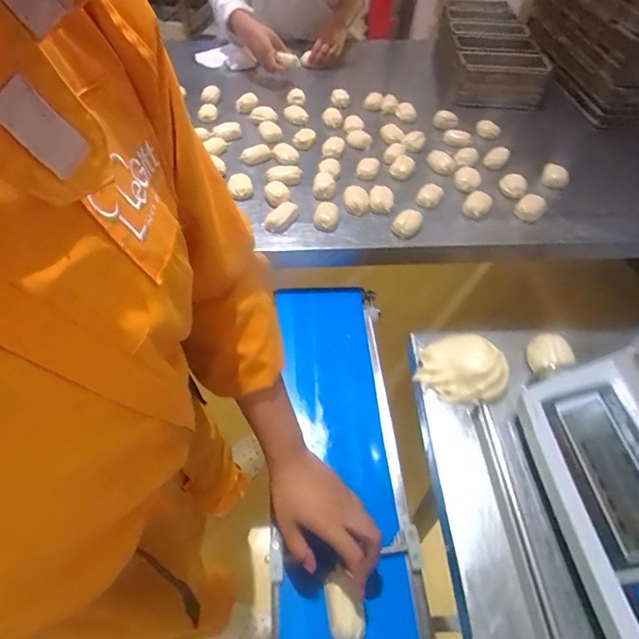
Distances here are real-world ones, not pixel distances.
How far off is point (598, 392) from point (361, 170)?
0.668m

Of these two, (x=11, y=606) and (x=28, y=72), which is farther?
(x=11, y=606)

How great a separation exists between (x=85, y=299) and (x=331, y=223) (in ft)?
1.978

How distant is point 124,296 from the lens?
8.42 inches

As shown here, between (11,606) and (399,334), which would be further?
(399,334)

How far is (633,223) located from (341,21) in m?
1.051

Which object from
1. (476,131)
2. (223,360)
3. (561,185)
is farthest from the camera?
(476,131)

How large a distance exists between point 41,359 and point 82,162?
0.286 feet

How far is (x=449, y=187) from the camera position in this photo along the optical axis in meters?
0.868

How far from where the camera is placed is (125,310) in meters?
0.214

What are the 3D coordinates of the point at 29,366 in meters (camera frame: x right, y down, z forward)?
(-0.124, 0.020, 0.180)

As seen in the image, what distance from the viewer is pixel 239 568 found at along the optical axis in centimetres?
115.5

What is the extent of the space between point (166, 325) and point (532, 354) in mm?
396

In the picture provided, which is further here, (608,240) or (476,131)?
(476,131)

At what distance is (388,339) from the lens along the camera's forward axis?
36.60 inches

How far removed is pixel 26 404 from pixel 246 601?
1.156m

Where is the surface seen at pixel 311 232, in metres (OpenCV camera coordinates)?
(-0.015, -0.158, 0.767)

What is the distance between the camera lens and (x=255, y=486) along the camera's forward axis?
126.9 cm

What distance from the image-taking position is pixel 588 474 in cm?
33.9

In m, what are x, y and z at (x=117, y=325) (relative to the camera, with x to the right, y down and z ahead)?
(-0.100, 0.003, 0.209)

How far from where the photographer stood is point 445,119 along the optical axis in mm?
996

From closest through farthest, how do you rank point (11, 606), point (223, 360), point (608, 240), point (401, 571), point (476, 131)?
point (11, 606) → point (223, 360) → point (401, 571) → point (608, 240) → point (476, 131)

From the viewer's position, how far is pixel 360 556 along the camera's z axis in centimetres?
45.2
